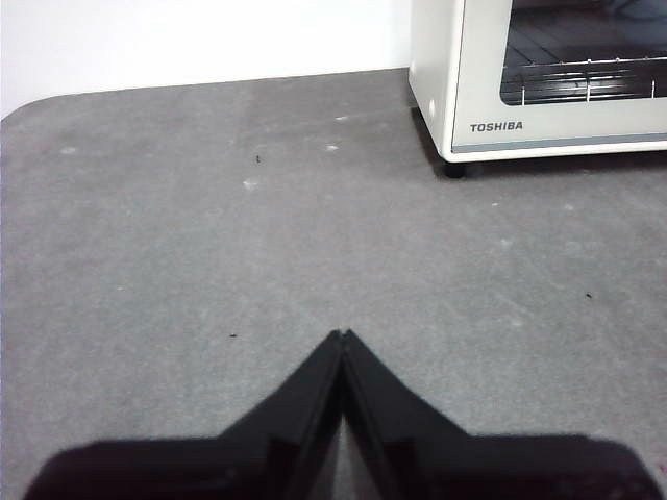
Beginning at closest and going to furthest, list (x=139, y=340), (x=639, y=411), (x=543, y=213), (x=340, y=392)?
(x=340, y=392), (x=639, y=411), (x=139, y=340), (x=543, y=213)

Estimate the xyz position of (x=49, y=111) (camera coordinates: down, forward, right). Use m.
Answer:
(-0.175, 0.599, -0.368)

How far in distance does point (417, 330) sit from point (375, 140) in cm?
26.4

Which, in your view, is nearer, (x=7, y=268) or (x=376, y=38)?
(x=7, y=268)

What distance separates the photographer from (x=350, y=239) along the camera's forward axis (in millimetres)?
343

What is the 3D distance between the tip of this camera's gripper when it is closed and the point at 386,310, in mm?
161

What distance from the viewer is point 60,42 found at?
616 mm

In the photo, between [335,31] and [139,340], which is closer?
[139,340]

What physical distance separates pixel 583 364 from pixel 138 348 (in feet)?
0.786

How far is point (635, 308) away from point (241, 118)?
0.435 m

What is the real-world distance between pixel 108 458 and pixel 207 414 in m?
0.189

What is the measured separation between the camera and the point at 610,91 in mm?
358

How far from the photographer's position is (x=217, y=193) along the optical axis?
1.333 feet

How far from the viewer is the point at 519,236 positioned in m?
0.336

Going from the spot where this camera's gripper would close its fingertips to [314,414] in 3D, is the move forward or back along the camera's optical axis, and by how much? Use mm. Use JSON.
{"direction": "back", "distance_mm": 37}

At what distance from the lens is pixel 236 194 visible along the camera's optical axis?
1.322 ft

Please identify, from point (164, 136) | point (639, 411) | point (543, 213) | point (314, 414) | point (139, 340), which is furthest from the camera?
point (164, 136)

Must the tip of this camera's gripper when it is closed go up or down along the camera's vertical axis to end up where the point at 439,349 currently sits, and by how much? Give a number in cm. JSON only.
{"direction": "down", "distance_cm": 2.4}

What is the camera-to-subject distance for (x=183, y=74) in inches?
25.63

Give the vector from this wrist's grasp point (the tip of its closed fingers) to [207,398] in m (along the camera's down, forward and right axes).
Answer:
(0.045, 0.115, -0.068)

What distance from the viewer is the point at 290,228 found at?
0.358 meters

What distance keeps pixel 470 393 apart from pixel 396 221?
0.158 m

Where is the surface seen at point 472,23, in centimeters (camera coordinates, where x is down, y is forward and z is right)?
(-15.5, 32.4, 8.9)

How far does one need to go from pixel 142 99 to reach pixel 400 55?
351mm

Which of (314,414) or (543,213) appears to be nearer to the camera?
(314,414)

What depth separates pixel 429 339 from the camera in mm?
263

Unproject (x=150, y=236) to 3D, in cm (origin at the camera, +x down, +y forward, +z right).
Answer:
(-1.0, 35.7, -14.3)
